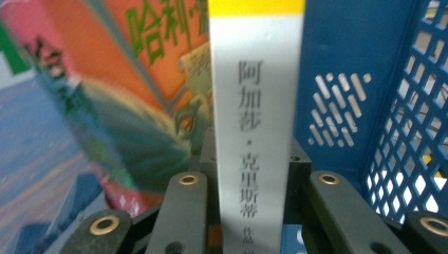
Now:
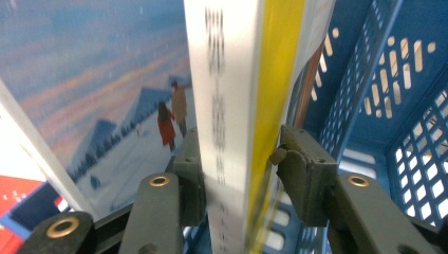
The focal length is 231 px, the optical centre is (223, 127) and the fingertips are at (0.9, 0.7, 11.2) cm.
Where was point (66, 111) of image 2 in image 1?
out of view
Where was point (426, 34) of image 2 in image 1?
[358, 67]
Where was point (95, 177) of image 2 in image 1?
out of view
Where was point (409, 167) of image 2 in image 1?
[378, 196]
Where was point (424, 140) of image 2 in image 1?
[384, 168]
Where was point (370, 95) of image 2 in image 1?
[327, 128]
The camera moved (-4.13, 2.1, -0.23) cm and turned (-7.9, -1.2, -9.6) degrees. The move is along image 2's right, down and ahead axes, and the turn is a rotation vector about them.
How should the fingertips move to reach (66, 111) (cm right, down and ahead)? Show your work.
In image 1: out of view, so can't triangulate
Estimated depth ≈ 11.7 cm
Right of the camera = (x − centre x) × depth / focal length = (66 − 223) × 11.7 / 231 = -8.0 cm
Down from the camera = (y − centre y) × depth / focal length = (111 − 127) × 11.7 / 231 = -0.8 cm
From the fingertips = (right, down, depth) − fingertips = (-8.0, -0.8, 11.7) − (0.9, 0.7, 11.2) = (-8.9, -1.5, 0.5) cm
Between the fingers? no
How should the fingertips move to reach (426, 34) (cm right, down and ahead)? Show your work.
In image 1: (358, 67)
Lens distortion: small
Without the rotation = (358, 67) rotated by (7.9, 1.2, 9.6) degrees = (382, 56)
Parallax in x = 382 − 426 = -44 px
Pixels from centre = 382 − 223 = 159 px
Depth = (focal length × move right − pixels from centre × move ahead) / parallax = (231 × (-4.13) − 159 × (-0.23)) / (-44) = (-954.03 − (-36.57)) / (-44) = -917.46 / (-44) = 20.9 cm
Right of the camera ≈ 18.5 cm
Down from the camera ≈ -8.5 cm
From the fingertips = (right, down, depth) − fingertips = (18.5, -8.5, 20.9) − (0.9, 0.7, 11.2) = (17.6, -9.2, 9.7) cm
Between the fingers? no
